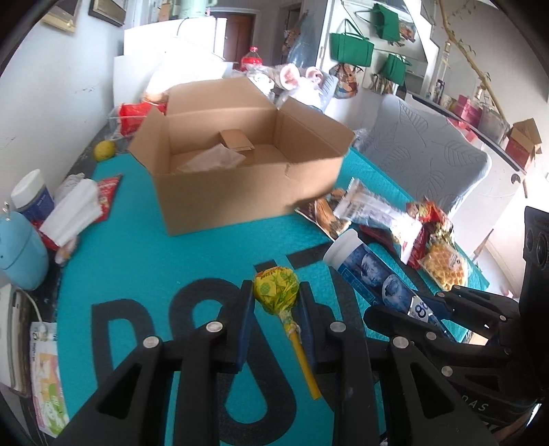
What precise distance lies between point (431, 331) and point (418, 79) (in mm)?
4435

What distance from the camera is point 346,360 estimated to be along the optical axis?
0.199 feet

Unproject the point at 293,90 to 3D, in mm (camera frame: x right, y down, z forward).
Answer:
(64, -450, 559)

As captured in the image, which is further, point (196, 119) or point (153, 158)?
point (196, 119)

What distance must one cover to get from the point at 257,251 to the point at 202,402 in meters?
0.20

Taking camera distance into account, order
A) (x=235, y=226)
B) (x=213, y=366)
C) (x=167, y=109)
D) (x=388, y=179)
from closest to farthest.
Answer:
(x=213, y=366) → (x=235, y=226) → (x=167, y=109) → (x=388, y=179)

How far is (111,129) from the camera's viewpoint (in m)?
0.34

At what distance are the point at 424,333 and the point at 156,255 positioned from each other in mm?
260

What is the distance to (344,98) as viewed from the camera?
178.0cm

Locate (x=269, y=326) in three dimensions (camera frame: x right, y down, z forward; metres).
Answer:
(-0.004, 0.088, 0.183)

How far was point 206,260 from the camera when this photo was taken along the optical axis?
0.22 metres

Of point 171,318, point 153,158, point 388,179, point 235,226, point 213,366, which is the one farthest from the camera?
point 388,179

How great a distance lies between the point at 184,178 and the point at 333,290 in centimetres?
19.4

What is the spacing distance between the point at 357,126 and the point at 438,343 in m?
2.59

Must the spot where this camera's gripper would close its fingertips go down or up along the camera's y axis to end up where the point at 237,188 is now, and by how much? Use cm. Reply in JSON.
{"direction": "up", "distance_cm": 8.2}

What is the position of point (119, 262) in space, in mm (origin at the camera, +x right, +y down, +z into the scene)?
(-184, 37, 201)

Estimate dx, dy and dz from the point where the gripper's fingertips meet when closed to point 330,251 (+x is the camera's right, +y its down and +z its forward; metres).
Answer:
(0.040, -0.021, 0.013)

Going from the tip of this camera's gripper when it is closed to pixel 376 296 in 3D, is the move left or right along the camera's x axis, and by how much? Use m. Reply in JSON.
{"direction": "right", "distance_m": 0.068}

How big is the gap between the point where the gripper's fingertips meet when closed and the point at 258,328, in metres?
0.07

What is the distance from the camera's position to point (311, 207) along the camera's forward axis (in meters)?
0.27

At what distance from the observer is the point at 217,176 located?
20.1 cm

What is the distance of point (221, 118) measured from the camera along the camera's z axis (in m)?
0.37

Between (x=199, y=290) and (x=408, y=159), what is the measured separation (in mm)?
664

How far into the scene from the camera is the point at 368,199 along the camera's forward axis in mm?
250

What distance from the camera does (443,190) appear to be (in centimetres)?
43.7

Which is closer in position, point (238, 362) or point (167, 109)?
point (238, 362)

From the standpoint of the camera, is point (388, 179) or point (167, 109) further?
point (388, 179)
